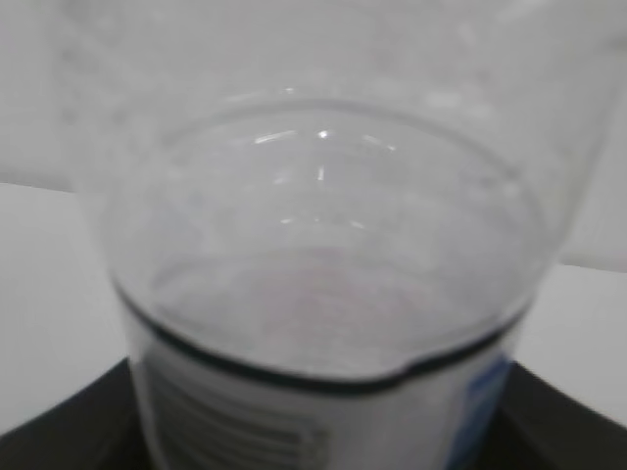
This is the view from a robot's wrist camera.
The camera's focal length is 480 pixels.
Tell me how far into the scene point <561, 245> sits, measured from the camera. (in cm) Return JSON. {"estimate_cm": 40.2}
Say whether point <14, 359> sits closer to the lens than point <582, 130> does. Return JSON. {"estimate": true}
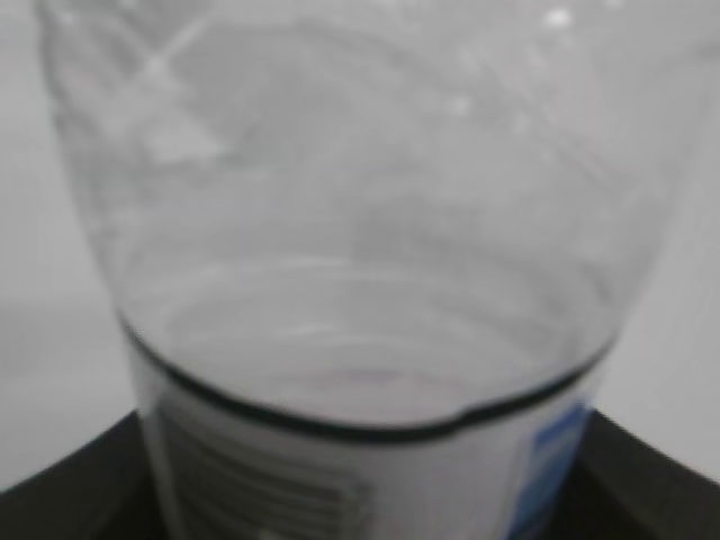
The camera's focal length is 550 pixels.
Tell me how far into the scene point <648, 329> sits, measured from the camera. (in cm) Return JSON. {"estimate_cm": 38.5}
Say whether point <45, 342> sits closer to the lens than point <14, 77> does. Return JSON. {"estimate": true}
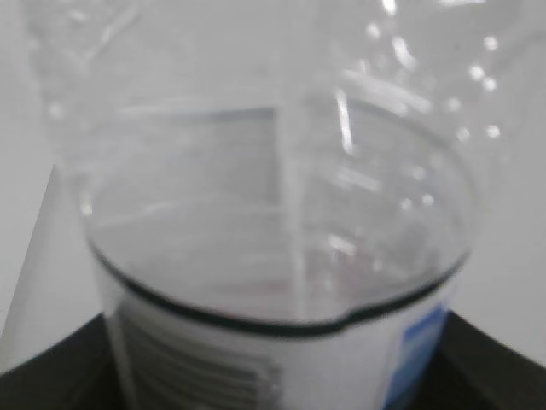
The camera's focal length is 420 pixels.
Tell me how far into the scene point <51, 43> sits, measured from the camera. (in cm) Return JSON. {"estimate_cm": 43.5}
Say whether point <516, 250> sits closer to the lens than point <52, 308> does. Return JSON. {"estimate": true}
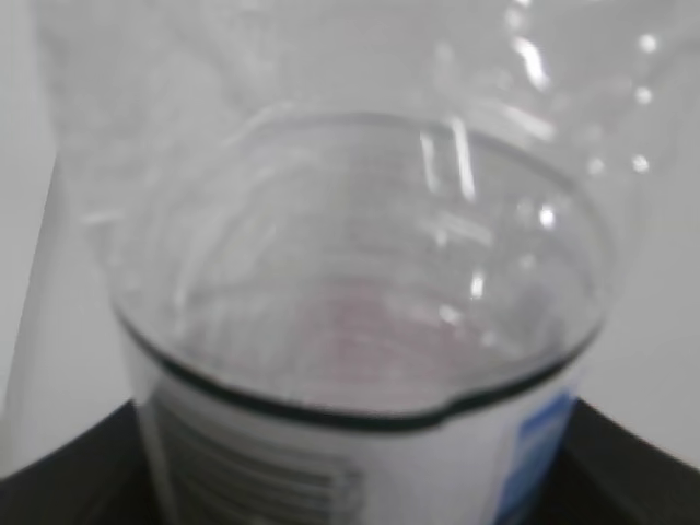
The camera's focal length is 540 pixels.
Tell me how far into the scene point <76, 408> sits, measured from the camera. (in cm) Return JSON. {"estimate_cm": 40.2}
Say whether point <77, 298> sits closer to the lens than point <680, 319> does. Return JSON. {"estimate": false}
